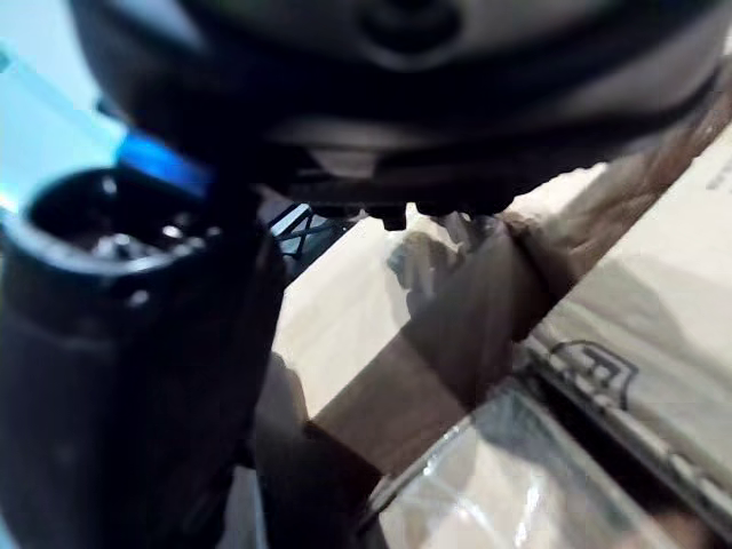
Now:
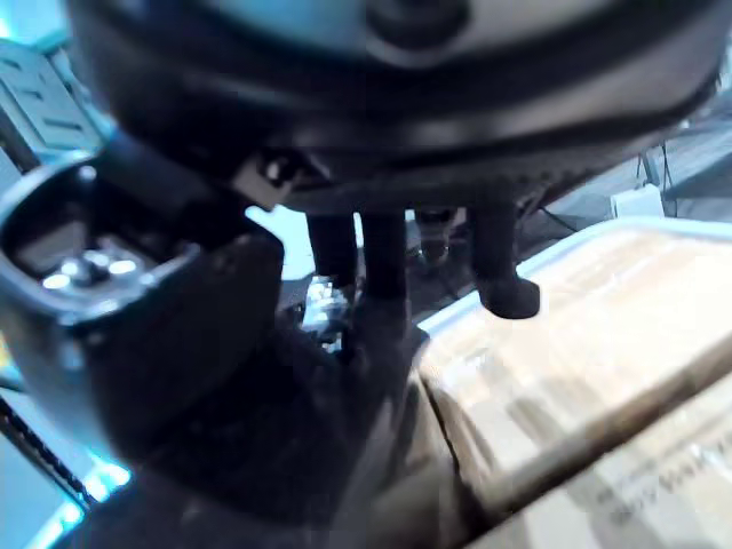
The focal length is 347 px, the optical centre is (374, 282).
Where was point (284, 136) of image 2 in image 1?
on the gripper
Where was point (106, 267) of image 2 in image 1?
moved
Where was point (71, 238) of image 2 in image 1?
moved
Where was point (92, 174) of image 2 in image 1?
moved
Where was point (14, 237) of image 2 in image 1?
on the gripper
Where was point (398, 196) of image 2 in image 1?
on the gripper
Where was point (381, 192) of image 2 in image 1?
on the gripper
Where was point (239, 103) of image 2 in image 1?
on the gripper
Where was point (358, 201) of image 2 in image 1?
on the gripper
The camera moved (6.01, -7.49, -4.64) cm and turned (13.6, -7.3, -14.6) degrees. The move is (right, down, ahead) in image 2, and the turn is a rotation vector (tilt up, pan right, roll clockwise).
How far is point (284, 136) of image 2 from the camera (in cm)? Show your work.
Match in image 1: it moves with the camera, so can't triangulate
Depth ≈ 5.0 cm
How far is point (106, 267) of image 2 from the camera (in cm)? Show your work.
Match in image 1: it moved, so can't triangulate
Depth ≈ 5.0 cm
